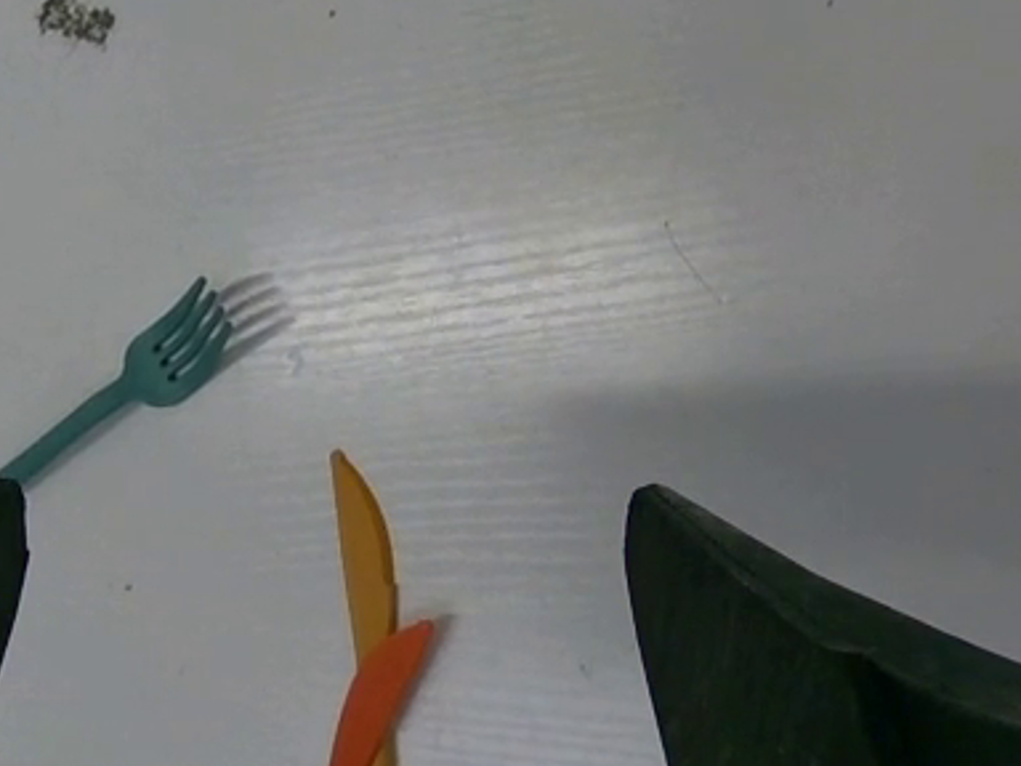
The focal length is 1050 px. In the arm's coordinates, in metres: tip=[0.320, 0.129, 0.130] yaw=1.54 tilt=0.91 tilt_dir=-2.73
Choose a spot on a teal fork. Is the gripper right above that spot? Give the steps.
Teal fork: pixel (139, 381)
Where the gripper would land: (570, 424)
Gap right in the image: about -0.126 m
Gap up in the image: about 0.005 m
Image right, in the arm's axes = (cos(yaw), sin(yaw)) = (cos(1.54), sin(1.54)) = (0.031, 1.000)
Image up, in the arm's axes = (-sin(yaw), cos(yaw)) = (-1.000, 0.031)
Move = gap right * image right + gap up * image up = -0.126 * (0.031, 1.000) + 0.005 * (-1.000, 0.031) = (-0.009, -0.126) m
Target = tip + move = (0.320, 0.129) + (-0.009, -0.126) = (0.311, 0.003) m
Length of the move = sqrt((-0.009)^2 + (-0.126)^2) = 0.126 m
Lined up (within 0.02 m)? 0.126 >= 0.02, so no
